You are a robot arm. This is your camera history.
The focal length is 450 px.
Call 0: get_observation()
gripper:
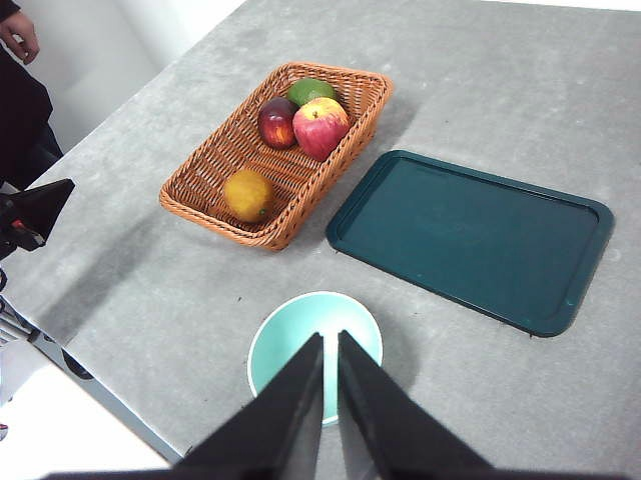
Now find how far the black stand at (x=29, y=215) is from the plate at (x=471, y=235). 458 mm
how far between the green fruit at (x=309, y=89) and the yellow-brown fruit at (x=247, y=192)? 175 mm
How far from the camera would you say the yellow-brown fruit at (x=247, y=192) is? 544 mm
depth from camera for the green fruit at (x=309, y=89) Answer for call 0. 609 mm
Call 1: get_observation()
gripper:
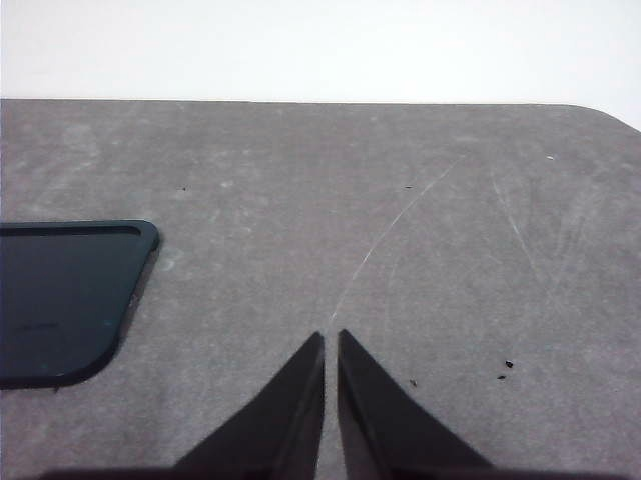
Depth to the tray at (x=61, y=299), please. 302 mm
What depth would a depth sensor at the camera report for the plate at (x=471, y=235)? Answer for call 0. 481 mm
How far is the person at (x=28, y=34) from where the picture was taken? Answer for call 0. 819 mm
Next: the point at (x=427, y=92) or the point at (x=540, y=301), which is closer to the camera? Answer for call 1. the point at (x=540, y=301)
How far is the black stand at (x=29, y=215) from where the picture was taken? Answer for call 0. 464 mm
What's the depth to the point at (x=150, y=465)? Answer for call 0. 425 mm
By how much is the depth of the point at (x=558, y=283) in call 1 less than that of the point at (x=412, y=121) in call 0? 271 mm
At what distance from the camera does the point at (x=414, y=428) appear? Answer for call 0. 75 mm
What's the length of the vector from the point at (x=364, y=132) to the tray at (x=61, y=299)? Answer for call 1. 415 mm
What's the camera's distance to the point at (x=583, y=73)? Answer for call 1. 696 mm
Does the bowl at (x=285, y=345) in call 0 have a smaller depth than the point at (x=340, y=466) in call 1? no
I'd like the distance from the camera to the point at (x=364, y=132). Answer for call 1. 600 mm
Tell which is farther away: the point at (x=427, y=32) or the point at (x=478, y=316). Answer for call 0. the point at (x=427, y=32)
